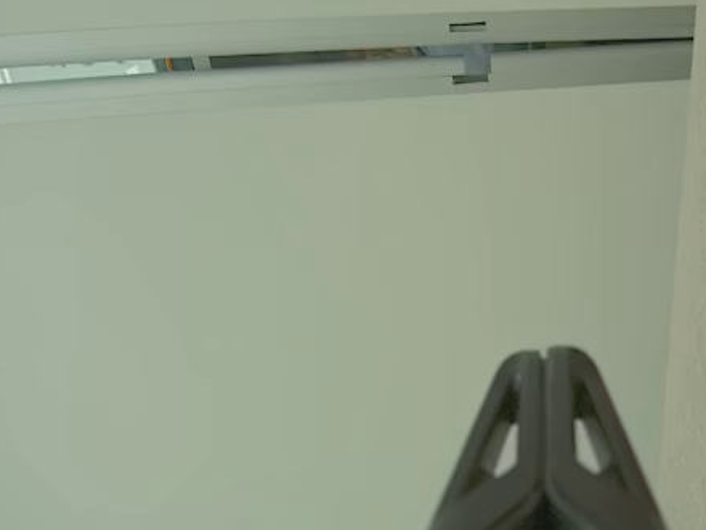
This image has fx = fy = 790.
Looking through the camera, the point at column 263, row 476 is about 42.4 in away.
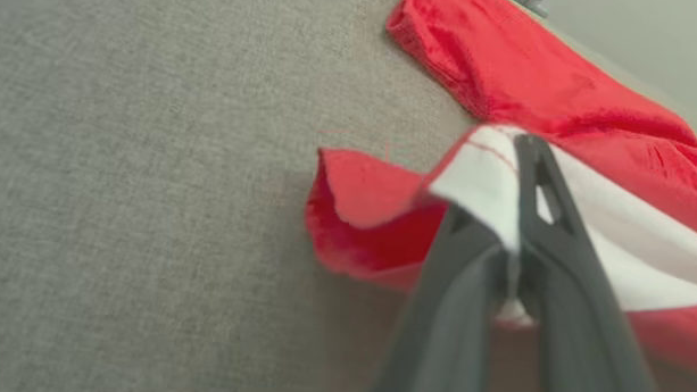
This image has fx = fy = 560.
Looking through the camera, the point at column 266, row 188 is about 8.6 in away.
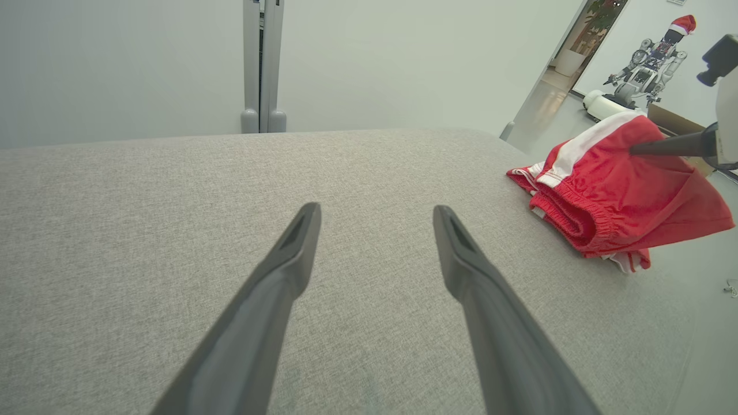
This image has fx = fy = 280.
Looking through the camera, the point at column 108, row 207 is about 8.5 in away.
